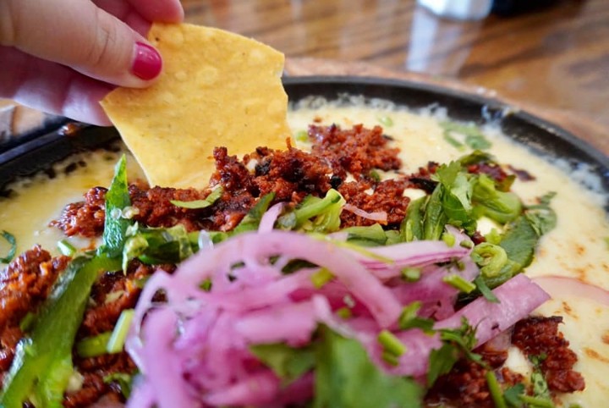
The estimated distance from the poblano pepper strip located at <116, 212> to the sliced red onion located at <293, 250> is 2.7 inches.
The depth of the tortilla chip located at <201, 103> is 10.2 inches.
The scallion located at <120, 332> lies at roughly 7.2 inches from the camera.
